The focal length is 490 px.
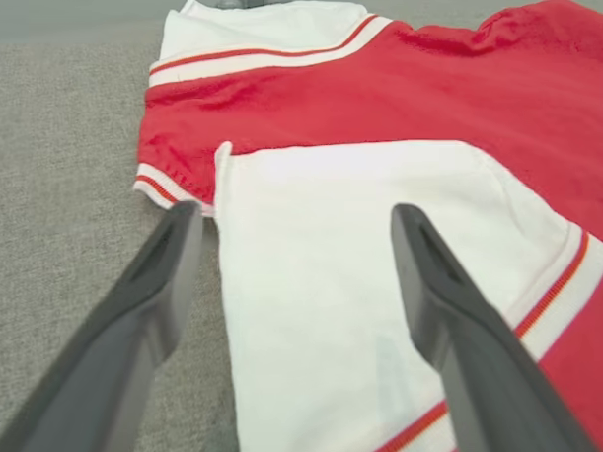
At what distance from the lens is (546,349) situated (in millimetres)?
162

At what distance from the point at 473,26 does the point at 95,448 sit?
1.144 ft

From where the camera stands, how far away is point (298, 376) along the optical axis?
0.141 metres

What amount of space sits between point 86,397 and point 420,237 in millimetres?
63

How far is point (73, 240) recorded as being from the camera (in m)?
0.185

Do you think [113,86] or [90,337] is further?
[113,86]

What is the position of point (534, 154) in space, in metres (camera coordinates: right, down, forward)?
(0.111, -0.034, 0.231)

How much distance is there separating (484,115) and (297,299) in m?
0.160

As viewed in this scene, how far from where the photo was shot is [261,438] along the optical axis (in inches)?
5.08

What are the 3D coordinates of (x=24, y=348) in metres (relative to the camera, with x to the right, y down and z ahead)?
(-0.092, 0.041, 0.157)

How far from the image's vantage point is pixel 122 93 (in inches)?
9.84

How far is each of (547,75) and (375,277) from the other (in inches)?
7.84

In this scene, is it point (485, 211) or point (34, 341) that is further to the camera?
point (485, 211)

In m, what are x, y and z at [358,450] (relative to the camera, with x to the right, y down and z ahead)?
(0.015, 0.060, 0.132)

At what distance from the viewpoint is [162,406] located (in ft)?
0.495

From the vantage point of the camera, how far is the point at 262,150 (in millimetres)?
207

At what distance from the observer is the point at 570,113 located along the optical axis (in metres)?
0.256

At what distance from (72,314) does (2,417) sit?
0.122 ft

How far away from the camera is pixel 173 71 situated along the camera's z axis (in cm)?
24.0

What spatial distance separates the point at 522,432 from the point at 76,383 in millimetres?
59

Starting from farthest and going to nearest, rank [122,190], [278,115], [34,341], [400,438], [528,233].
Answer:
[278,115]
[122,190]
[528,233]
[34,341]
[400,438]

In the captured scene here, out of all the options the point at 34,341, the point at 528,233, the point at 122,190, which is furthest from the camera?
the point at 122,190

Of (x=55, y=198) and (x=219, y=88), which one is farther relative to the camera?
(x=219, y=88)
